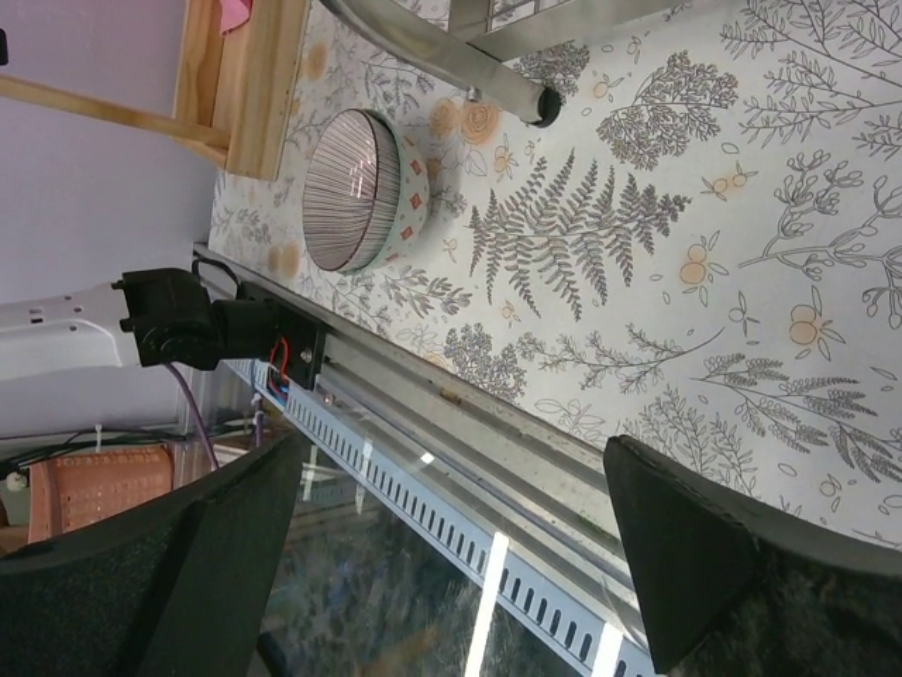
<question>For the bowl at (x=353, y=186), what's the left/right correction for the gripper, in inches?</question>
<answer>left by 3.2</answer>
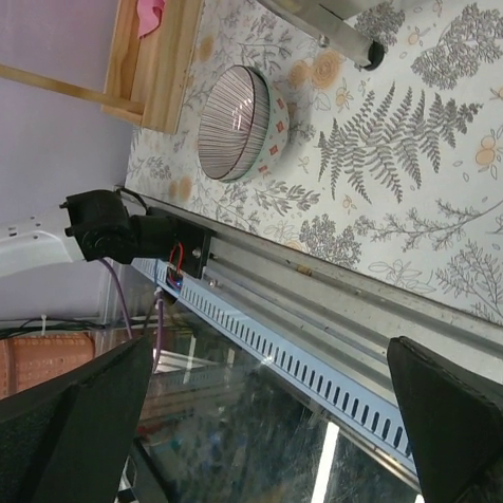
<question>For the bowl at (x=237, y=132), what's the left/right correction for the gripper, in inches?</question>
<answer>left by 1.6</answer>
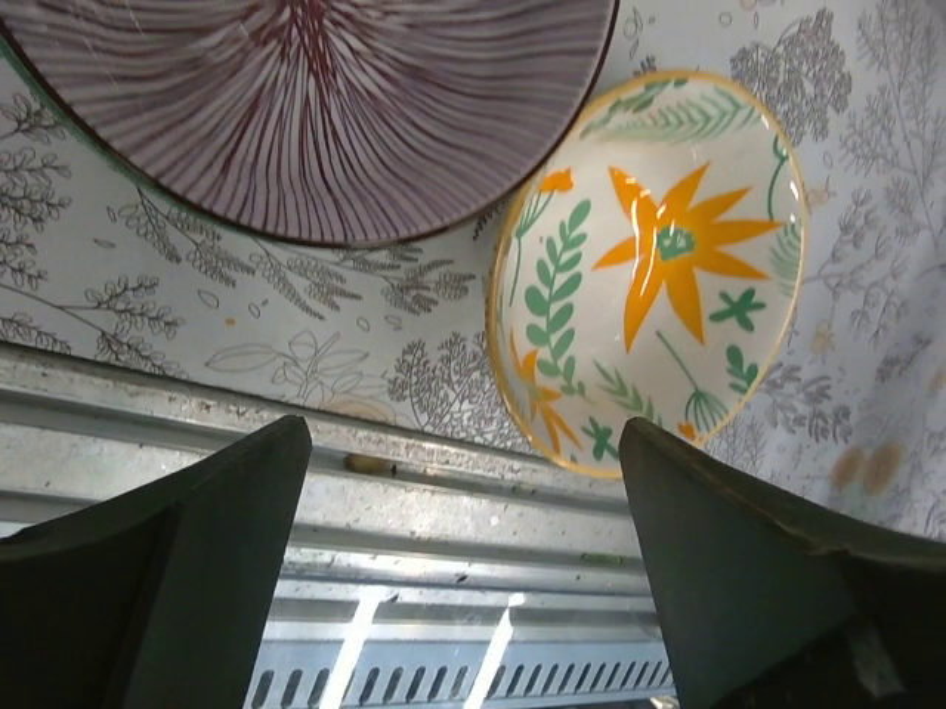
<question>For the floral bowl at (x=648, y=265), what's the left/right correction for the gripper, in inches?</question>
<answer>right by 2.8</answer>
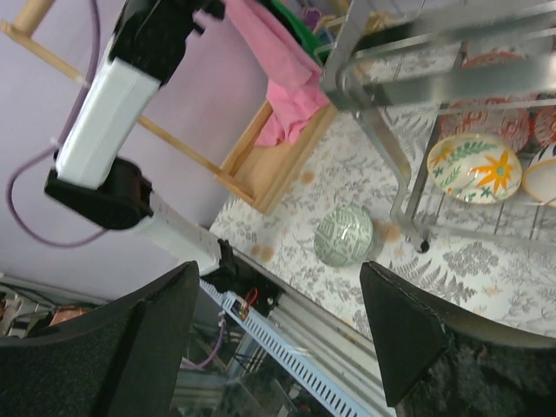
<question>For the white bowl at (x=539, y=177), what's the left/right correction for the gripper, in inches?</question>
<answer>right by 12.4</answer>
